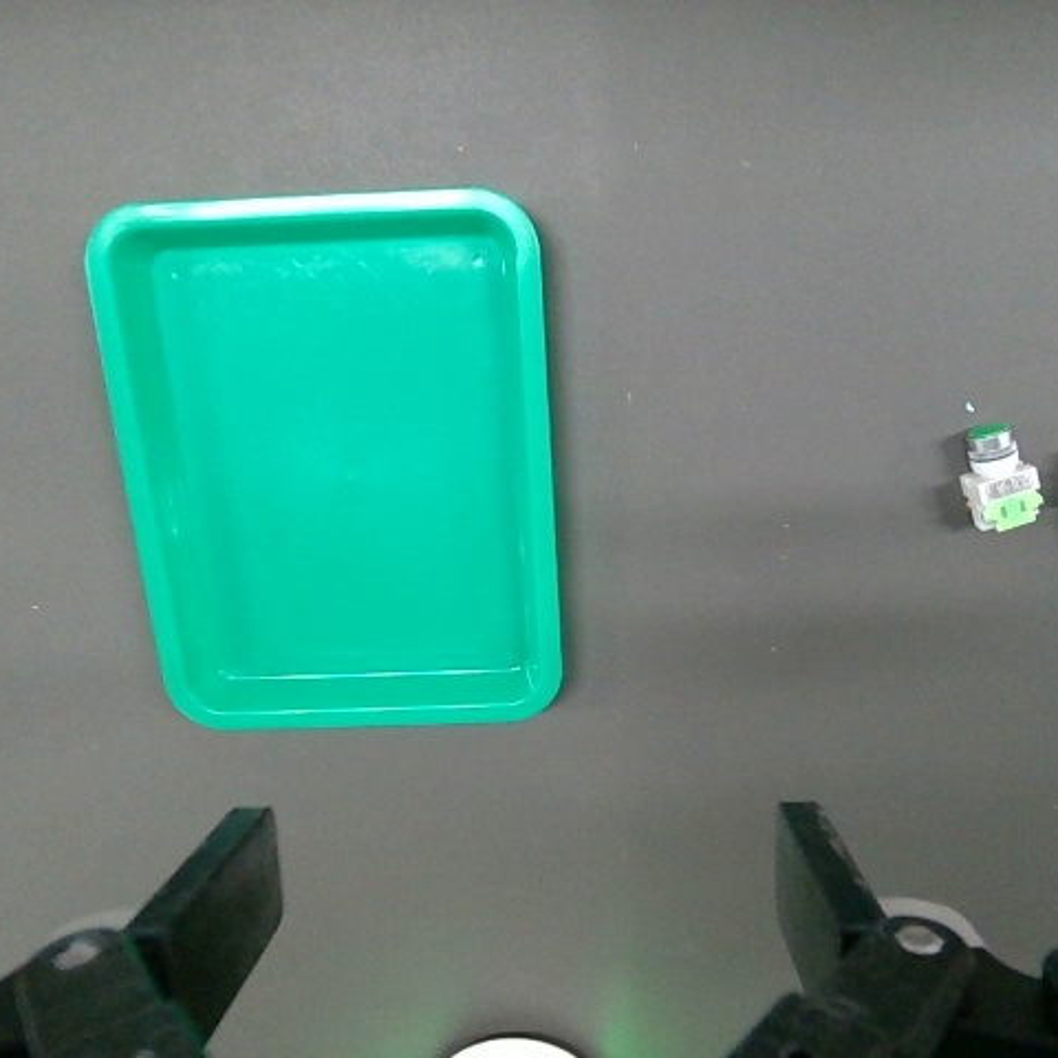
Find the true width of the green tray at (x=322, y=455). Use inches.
10.4 inches
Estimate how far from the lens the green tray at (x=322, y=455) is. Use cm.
54.7 centimeters
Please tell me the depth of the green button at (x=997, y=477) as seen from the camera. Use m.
0.518 meters
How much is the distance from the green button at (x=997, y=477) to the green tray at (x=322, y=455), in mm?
421 millimeters
